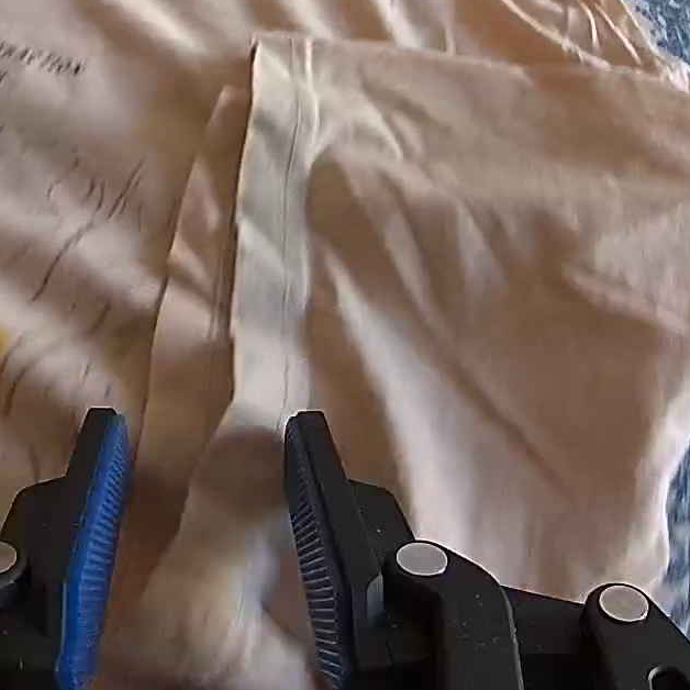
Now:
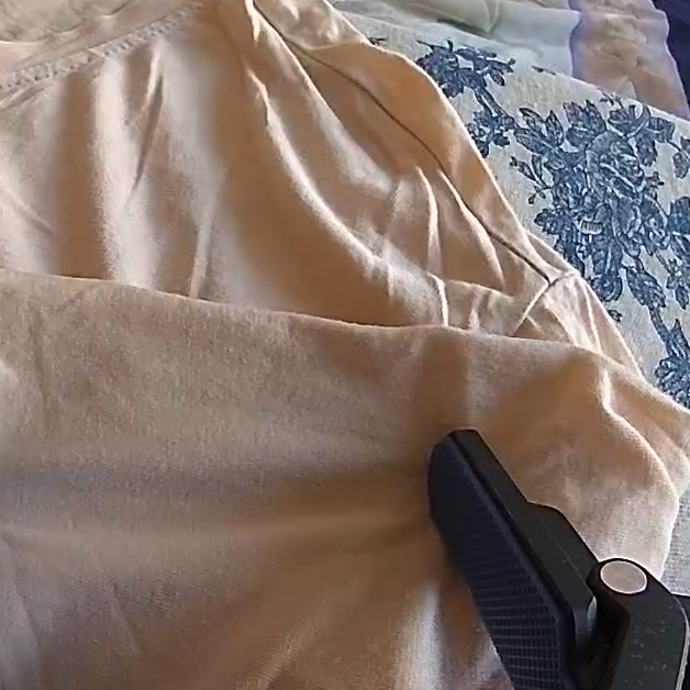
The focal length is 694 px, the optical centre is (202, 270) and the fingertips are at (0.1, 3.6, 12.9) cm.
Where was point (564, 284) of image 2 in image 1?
[680, 71]
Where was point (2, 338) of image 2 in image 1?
[338, 73]
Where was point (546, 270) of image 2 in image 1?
[668, 62]
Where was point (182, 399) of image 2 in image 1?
[469, 111]
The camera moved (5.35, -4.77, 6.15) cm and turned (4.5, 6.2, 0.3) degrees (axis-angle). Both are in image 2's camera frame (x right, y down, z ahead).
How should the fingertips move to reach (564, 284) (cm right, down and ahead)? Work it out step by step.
Match in image 1: (680, 71)
Lens distortion: too large to triangulate
Estimated depth ≈ 14.9 cm
Right of the camera ≈ 8.6 cm
Down from the camera ≈ 0.3 cm
From the fingertips = (right, down, depth) - fingertips = (8.6, 0.3, 14.9) - (0.1, 3.6, 12.9) = (8.5, -3.3, 2.0) cm
Between the fingers? no
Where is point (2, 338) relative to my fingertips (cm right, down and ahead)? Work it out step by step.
Match in image 1: (338, 73)
Lens distortion: small
With the camera's turn undone = (338, 73) rotated by (-4.5, -6.2, -0.3) degrees = (259, 133)
Shift in x = 259 - 2 = 257 px
Pixels from centre = 259 - 202 = 57 px
Depth = (focal length · move right - pixels from centre · move ahead) / shift = (694 · 5.35 - 57 · 6.15) / 257 = (3712.9 - 350.55) / 257 = 3362.35 / 257 = 13.1 cm
Right of the camera = (x - centre x) · depth / focal length = (2 - 202) · 13.1 / 694 = -3.8 cm
Down from the camera = (y - centre y) · depth / focal length = (338 - 270) · 13.1 / 694 = 1.3 cm
From the fingertips = (right, down, depth) - fingertips = (-3.8, 1.3, 13.1) - (0.1, 3.6, 12.9) = (-3.9, -2.3, 0.2) cm
Between the fingers? no
